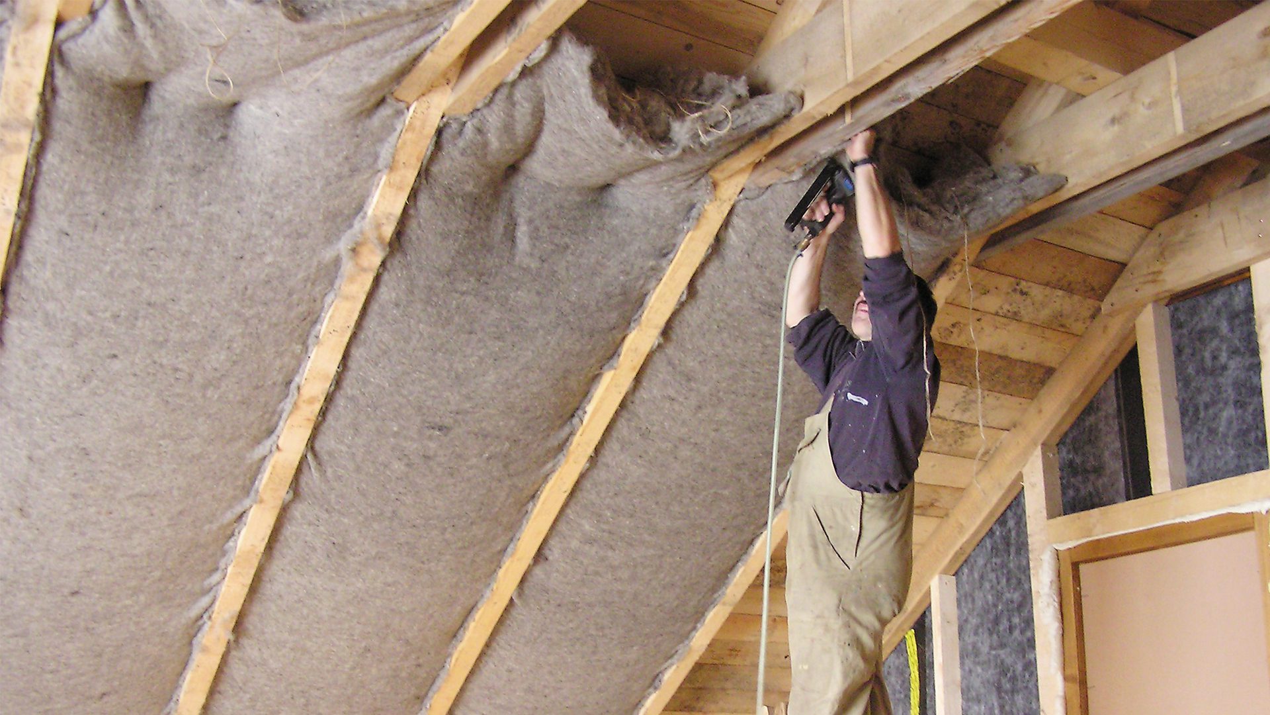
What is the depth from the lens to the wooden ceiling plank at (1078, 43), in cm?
216.8
